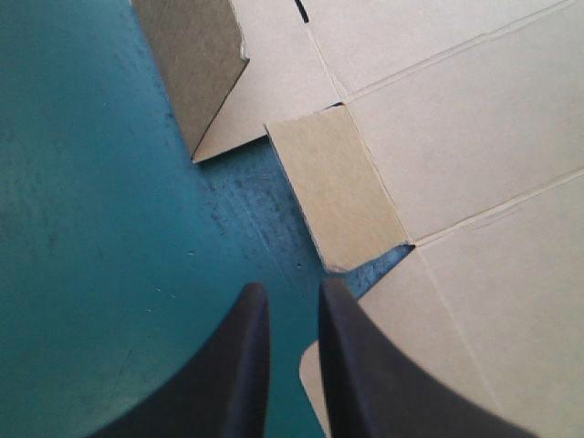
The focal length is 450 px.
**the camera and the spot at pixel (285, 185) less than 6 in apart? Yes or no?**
No

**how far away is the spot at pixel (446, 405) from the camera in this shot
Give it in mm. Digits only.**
65

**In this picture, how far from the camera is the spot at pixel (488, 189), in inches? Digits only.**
11.3

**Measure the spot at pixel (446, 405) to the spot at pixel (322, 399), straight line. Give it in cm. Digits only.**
22.7

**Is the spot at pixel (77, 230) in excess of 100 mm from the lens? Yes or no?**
Yes

